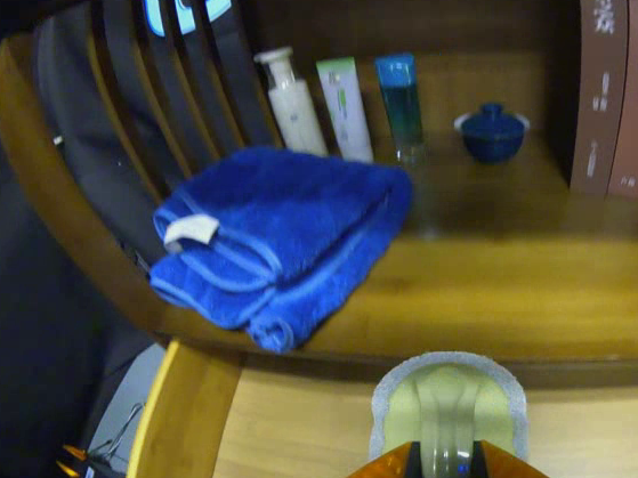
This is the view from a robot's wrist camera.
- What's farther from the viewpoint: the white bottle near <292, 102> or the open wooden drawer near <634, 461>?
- Farther: the white bottle
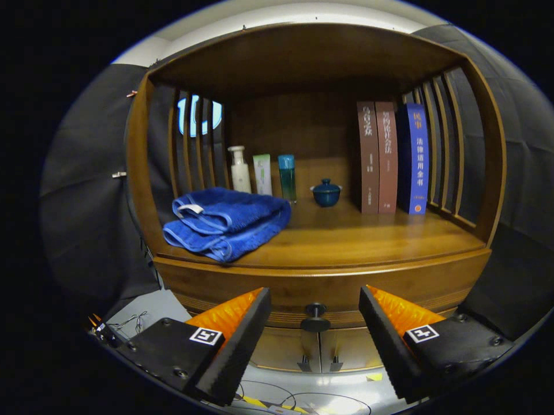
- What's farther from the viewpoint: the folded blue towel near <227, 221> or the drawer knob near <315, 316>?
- Farther: the folded blue towel
